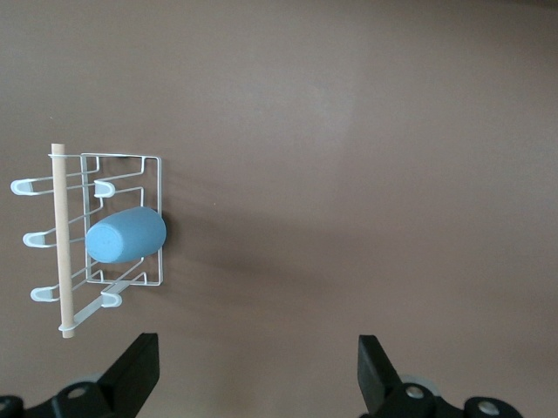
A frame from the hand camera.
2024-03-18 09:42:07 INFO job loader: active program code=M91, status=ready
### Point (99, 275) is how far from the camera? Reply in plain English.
Looking through the camera, point (99, 275) is about 60.1 cm away.

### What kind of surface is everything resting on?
It is a plain, smooth, brownish-grey surface.

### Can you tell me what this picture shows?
A white wire rack with a pale wooden bar holds a light blue, rounded cup-like object, with two black gripper fingers at the bottom edge of the view.

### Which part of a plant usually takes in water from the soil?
The roots

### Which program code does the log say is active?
M91

